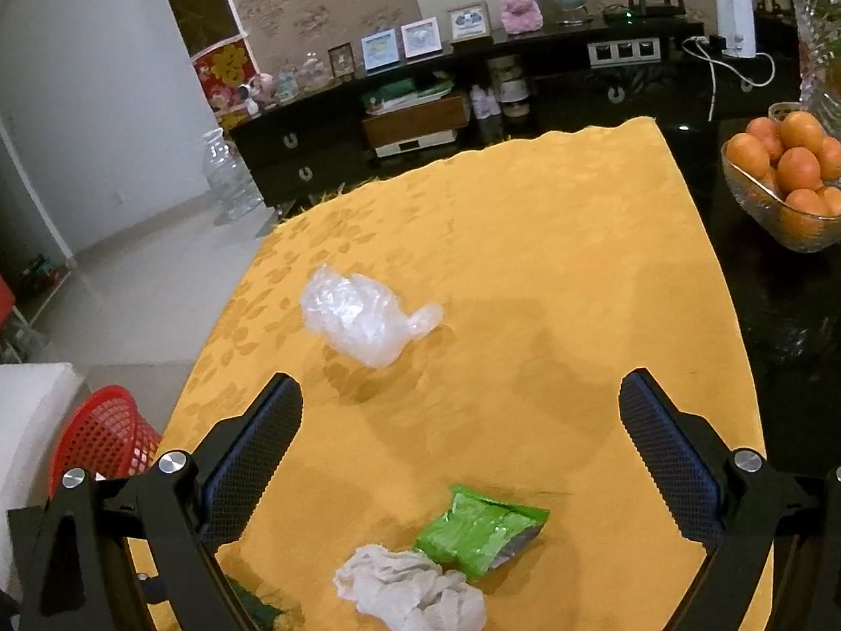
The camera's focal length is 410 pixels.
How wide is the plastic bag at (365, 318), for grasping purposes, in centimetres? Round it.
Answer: Looks like 6 cm.
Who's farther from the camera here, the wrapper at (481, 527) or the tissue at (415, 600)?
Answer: The wrapper is further.
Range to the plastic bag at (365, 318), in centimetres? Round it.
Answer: Close to 30 cm.
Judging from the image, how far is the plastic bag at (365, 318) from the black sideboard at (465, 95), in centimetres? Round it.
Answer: ~120 cm
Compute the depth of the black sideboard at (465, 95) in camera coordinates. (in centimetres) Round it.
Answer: It's roughly 133 cm from the lens.
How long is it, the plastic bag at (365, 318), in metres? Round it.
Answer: That's around 0.10 m.
